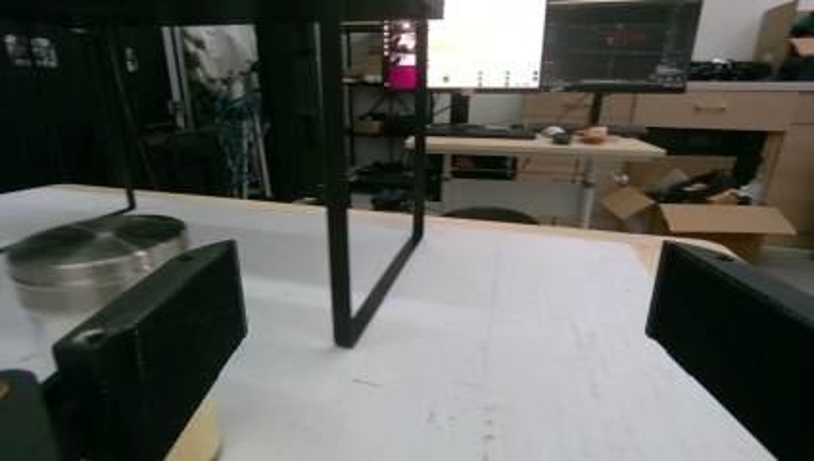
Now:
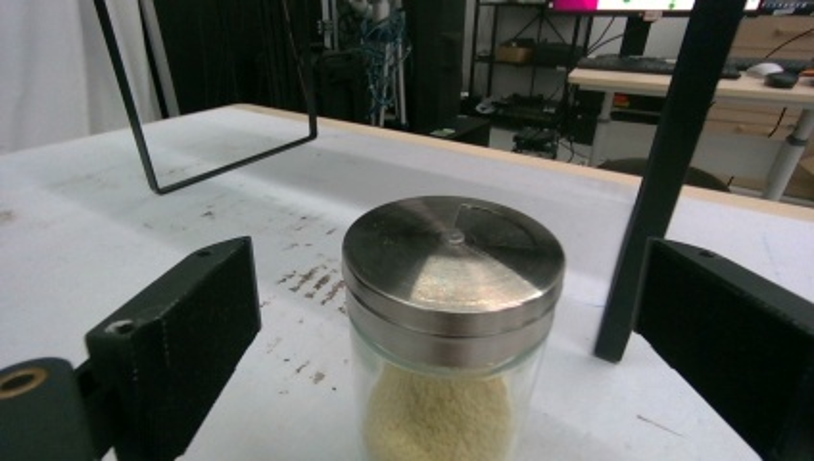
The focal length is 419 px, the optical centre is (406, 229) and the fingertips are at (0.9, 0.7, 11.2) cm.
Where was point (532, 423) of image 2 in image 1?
[266, 401]
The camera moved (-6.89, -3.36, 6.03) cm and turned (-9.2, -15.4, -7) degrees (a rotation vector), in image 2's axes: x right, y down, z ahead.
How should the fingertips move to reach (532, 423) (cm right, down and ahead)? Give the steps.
Same point in image 1: (266, 401)
Lens distortion: small
With the camera's turn undone = (266, 401) rotated by (9.2, 15.4, 7) degrees = (373, 310)
Disparity in x = 373 − 532 = -159 px
Pixels from centre = 373 − 406 = -33 px
Depth = (focal length × move right − pixels from centre × move ahead) ÷ disparity = (419 × (-6.89) − (-33) × 6.03) ÷ (-159) = (-2886.91 − (-198.99)) ÷ (-159) = -2687.92 ÷ (-159) = 16.9 cm
Right of the camera = (x − centre x) × depth ÷ focal length = (532 − 406) × 16.9 ÷ 419 = 5.1 cm
Down from the camera = (y − centre y) × depth ÷ focal length = (423 − 229) × 16.9 ÷ 419 = 7.8 cm
From the fingertips = (right, down, depth) − fingertips = (5.1, 7.8, 16.9) − (0.9, 0.7, 11.2) = (4.2, 7.1, 5.7) cm
Would the fingertips close on that exact spot? no
